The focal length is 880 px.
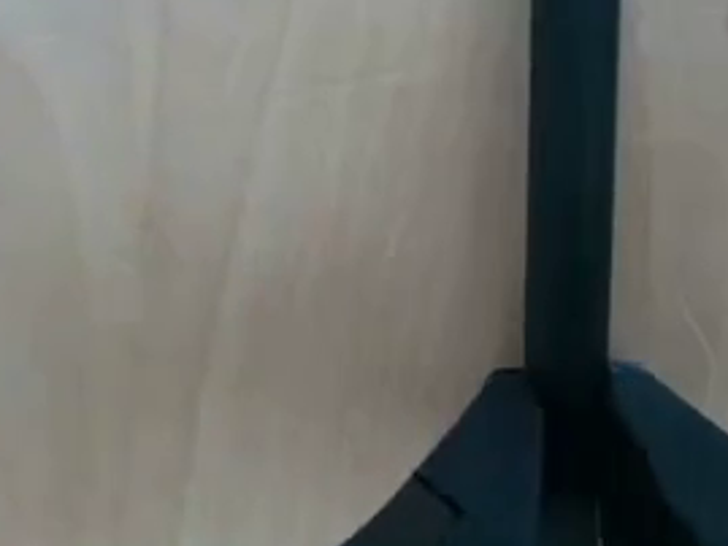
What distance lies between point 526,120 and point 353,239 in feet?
0.083

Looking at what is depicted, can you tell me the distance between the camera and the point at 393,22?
0.335 ft

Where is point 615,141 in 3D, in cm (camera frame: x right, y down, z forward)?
(2.9, -1.5, 9.8)

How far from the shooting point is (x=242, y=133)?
106 millimetres

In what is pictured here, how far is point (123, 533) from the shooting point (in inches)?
4.53

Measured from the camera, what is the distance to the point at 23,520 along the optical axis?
0.116 meters

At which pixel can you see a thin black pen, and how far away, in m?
(580, 82), 0.095 m

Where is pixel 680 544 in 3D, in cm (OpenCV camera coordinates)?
(2.4, 2.0, 6.4)

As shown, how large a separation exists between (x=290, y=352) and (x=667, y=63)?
57mm

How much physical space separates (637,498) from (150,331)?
62mm

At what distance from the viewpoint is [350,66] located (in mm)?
103

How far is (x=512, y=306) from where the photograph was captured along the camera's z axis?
0.107 m

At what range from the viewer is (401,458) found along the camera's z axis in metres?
0.111

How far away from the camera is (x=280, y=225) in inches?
4.22

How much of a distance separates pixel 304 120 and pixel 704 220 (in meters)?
0.049
